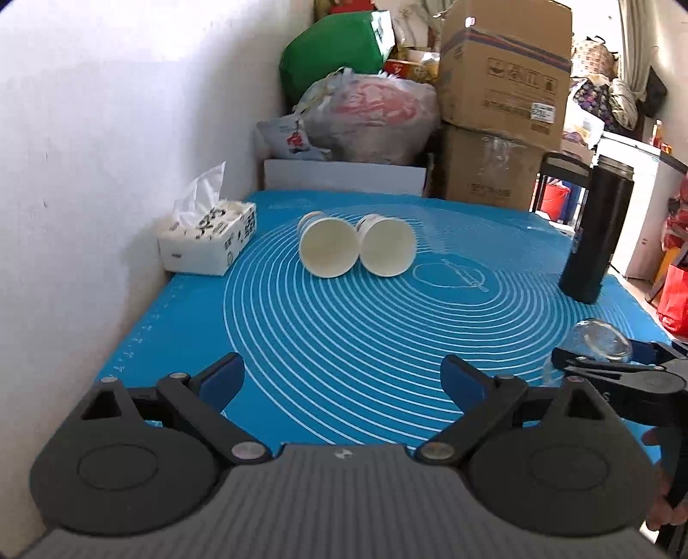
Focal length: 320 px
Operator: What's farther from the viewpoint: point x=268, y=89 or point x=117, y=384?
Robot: Point x=268, y=89.
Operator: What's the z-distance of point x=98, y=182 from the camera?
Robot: 8.5 in.
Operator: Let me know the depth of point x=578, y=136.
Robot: 25.3 in.
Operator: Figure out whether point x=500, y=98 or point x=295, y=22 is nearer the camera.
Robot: Point x=500, y=98.
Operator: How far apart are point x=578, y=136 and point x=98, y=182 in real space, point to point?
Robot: 39.8 in.
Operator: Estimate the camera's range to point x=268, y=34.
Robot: 22.4 in.
